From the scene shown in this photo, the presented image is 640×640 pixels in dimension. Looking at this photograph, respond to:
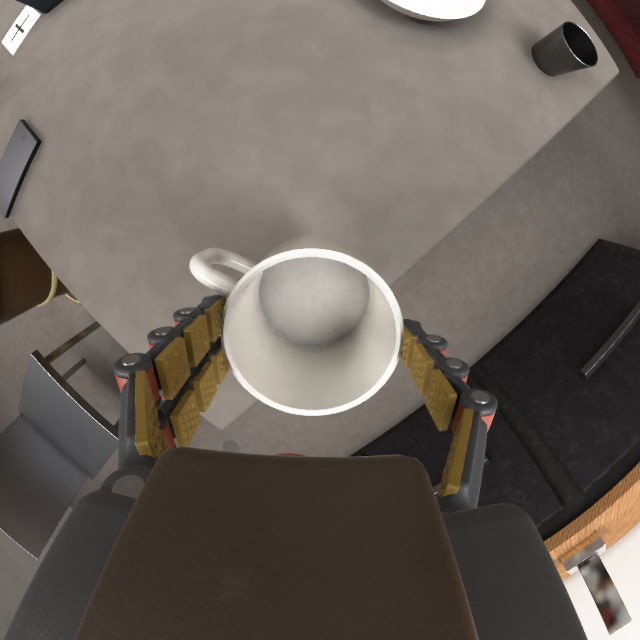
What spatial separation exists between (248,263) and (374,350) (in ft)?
0.350

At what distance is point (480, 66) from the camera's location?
10.29 inches

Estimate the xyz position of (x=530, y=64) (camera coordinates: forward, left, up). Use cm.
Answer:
(25.0, -28.8, 35.0)

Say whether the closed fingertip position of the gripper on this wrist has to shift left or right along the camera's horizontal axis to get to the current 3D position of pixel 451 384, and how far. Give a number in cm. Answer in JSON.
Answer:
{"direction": "right", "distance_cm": 5.7}

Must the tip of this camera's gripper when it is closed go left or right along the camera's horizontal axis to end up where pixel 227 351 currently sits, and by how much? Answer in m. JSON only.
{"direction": "left", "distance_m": 0.047}

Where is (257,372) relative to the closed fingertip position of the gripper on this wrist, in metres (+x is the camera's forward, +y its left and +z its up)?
(0.023, 0.035, -0.021)

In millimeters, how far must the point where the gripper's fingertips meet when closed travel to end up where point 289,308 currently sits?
84

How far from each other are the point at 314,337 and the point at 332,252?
12.0 cm

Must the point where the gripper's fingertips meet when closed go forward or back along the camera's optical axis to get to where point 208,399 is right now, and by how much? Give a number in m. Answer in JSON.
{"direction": "back", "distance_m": 0.025}

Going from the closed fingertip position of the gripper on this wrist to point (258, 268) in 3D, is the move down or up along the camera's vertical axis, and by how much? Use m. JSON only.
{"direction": "up", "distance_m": 0.037}

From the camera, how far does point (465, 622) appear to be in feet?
0.044

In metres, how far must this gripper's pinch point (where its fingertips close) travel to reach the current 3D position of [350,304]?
0.086

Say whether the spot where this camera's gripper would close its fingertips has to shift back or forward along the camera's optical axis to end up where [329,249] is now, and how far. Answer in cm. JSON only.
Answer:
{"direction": "back", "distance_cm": 1.8}

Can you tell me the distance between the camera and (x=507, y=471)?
0.774m

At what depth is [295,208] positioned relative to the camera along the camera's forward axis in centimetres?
33.7

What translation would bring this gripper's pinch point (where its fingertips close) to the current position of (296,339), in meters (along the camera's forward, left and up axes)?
(0.089, 0.015, -0.004)

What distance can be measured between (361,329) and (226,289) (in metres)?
0.116

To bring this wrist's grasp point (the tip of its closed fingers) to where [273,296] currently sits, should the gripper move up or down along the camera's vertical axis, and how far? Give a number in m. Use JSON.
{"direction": "up", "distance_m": 0.030}

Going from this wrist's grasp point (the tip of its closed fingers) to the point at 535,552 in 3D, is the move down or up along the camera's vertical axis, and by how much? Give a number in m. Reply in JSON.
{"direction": "down", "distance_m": 0.026}

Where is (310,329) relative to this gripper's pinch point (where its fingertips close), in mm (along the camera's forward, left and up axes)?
(86, 3, 4)
